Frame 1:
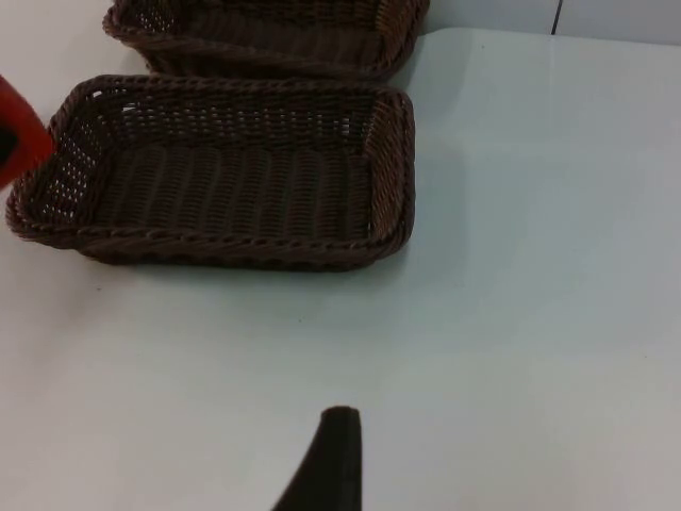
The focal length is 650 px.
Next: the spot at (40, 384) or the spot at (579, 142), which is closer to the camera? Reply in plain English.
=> It looks like the spot at (40, 384) is nearer.
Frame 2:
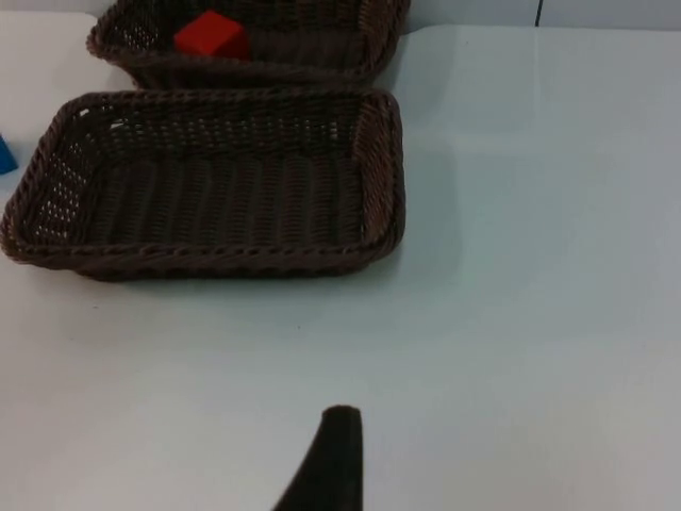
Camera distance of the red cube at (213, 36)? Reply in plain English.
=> Approximately 616mm.
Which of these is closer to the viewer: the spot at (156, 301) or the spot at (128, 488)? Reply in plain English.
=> The spot at (128, 488) is closest.
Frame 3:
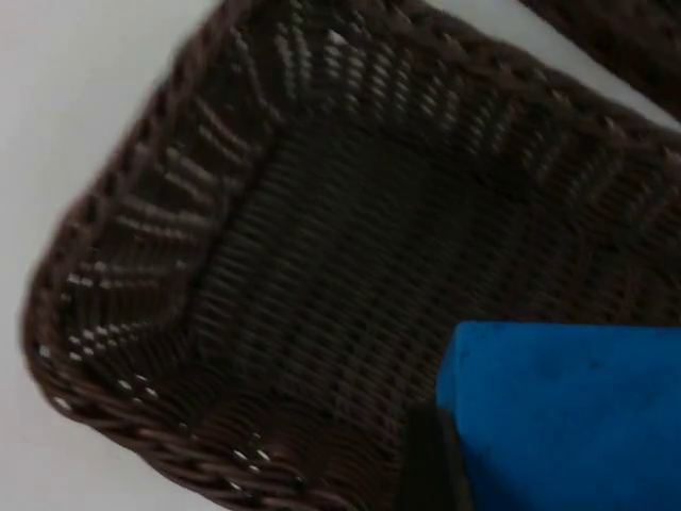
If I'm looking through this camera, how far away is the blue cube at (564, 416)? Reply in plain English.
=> The camera is 103mm from the blue cube at (564, 416).
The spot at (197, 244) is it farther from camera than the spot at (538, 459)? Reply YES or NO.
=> YES.
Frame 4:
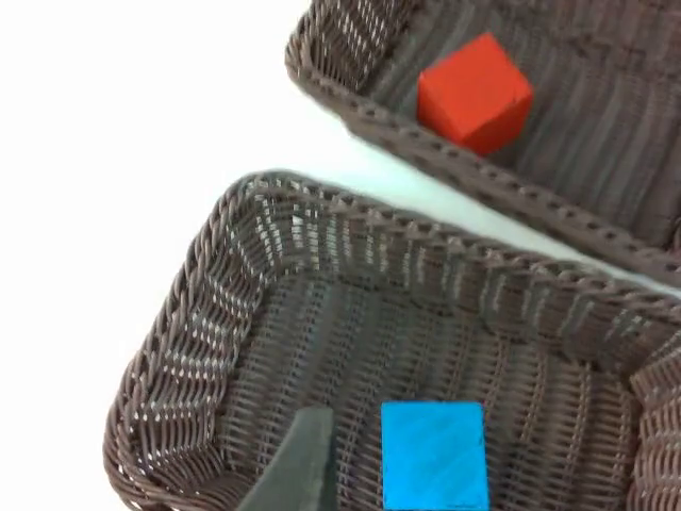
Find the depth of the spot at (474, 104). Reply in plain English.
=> Somewhere near 378mm.
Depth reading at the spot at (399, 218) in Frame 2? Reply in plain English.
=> Looks like 455mm.
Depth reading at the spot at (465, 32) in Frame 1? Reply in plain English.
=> About 720mm from the camera.
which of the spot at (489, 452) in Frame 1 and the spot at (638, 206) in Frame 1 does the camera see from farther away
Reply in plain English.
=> That's the spot at (638, 206) in Frame 1.
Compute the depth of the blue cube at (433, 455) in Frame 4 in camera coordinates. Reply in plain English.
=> Looks like 313mm.
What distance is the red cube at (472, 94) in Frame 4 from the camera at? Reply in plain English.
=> The depth is 380mm.
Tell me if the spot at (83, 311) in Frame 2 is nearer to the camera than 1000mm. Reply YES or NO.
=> YES.
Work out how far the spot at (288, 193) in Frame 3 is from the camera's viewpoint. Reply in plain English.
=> 285mm.
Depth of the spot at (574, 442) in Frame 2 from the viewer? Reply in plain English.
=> 407mm or so.
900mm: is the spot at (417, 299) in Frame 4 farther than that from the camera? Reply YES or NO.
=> NO.
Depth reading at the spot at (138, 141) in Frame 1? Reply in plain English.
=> 585mm.
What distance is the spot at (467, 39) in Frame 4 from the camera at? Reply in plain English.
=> The camera is 461mm from the spot at (467, 39) in Frame 4.
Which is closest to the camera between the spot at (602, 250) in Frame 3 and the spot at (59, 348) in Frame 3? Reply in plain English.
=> The spot at (59, 348) in Frame 3 sits closer.
